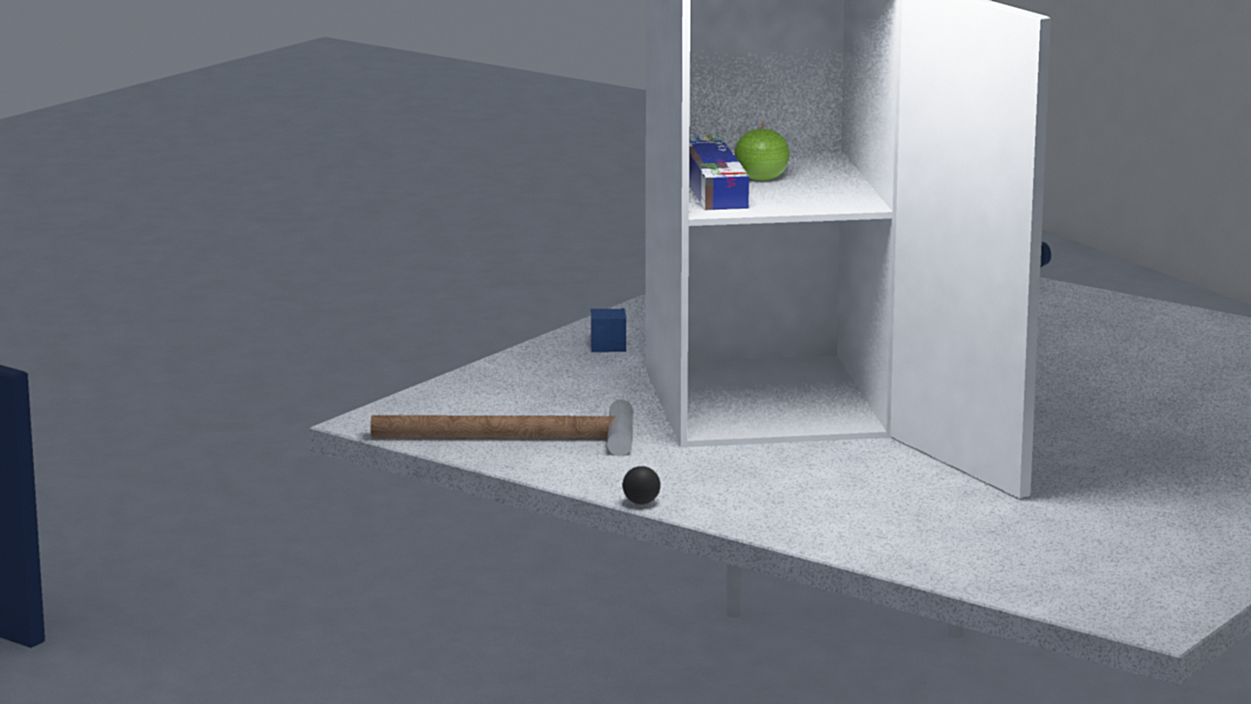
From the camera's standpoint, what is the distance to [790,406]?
3.390m

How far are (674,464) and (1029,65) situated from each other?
582mm

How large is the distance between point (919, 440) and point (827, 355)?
1.063 ft

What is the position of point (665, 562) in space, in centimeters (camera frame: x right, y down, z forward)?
(7.1, 37.6, 541.9)

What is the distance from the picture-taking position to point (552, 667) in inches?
196.07

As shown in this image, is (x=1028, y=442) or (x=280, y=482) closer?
(x=1028, y=442)

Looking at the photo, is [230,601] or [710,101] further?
[230,601]

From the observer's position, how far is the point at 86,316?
682.2 cm

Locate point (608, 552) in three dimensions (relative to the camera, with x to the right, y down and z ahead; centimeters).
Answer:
(-3.0, 36.1, 546.4)

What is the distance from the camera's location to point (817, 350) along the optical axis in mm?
3561

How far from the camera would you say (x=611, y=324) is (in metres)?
3.591

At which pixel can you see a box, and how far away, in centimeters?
(717,173), 324.0 centimeters

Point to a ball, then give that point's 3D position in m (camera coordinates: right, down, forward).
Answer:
[641, 485], at (0.016, 0.136, 3.097)

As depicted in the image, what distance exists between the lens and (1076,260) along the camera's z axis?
7245mm

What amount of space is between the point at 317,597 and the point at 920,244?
229.3cm

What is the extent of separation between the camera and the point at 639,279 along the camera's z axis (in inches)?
279.49

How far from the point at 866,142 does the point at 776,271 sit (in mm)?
239

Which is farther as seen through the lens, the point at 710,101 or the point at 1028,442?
the point at 710,101

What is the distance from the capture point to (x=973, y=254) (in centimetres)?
312.8
